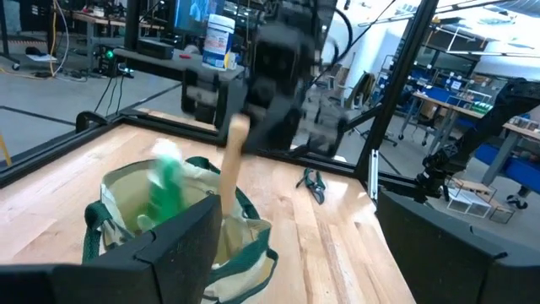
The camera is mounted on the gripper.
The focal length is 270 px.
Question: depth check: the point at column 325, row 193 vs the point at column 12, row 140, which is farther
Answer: The point at column 12, row 140

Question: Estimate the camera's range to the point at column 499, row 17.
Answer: About 4.4 meters

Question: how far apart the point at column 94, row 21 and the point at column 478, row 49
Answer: About 6.2 meters

